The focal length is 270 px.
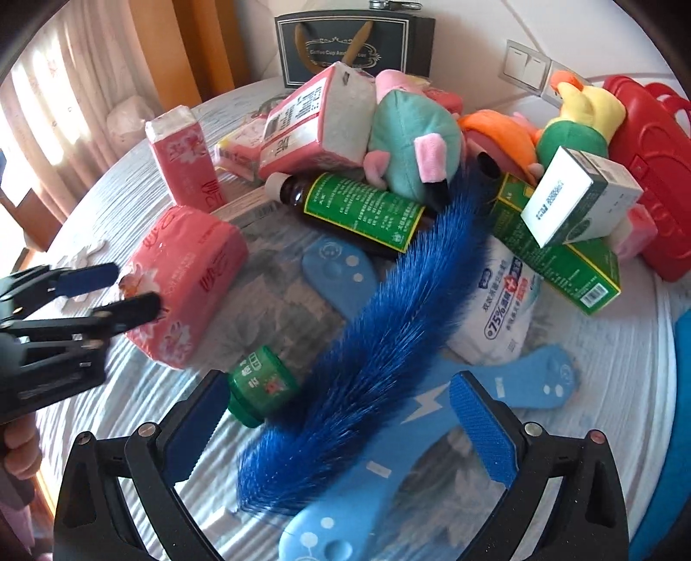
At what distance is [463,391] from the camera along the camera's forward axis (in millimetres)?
95

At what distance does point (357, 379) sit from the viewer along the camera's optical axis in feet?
0.455

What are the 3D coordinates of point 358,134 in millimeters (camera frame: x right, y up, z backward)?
(13, 120, -172)

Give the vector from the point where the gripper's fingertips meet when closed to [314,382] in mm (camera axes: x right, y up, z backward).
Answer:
(-17, -14, -20)

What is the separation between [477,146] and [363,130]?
11.4 centimetres

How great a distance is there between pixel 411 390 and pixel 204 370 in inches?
5.81

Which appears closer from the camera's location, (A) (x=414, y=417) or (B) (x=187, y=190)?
(A) (x=414, y=417)

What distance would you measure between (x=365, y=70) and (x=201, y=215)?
1.201ft

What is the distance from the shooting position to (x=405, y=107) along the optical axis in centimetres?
15.2

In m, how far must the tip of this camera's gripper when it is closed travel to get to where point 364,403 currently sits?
0.026

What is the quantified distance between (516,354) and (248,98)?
1.981 feet

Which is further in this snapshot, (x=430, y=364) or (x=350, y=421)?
(x=430, y=364)

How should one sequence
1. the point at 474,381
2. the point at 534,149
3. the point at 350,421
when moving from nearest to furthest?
1. the point at 474,381
2. the point at 350,421
3. the point at 534,149

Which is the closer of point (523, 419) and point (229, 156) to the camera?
point (523, 419)

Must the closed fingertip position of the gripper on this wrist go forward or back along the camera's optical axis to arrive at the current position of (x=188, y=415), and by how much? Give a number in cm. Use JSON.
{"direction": "back", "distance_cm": 5.9}

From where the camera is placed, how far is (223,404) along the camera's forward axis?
9.7 centimetres

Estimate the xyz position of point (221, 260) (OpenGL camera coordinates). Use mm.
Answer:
(-85, 25, -176)

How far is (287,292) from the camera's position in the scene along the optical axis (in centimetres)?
20.5

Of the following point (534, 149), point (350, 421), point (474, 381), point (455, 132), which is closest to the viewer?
point (474, 381)

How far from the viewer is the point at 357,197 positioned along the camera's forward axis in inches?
7.02

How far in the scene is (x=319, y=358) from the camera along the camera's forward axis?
0.180 meters

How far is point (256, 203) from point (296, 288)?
0.309 feet

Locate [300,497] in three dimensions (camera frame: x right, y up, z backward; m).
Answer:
(-0.024, -0.123, -0.126)

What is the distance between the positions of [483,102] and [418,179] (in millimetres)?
379

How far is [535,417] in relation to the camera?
0.484ft

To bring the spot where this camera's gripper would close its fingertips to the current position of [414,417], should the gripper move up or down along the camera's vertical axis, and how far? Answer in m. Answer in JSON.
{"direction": "down", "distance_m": 0.038}

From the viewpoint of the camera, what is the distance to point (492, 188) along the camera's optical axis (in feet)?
0.609
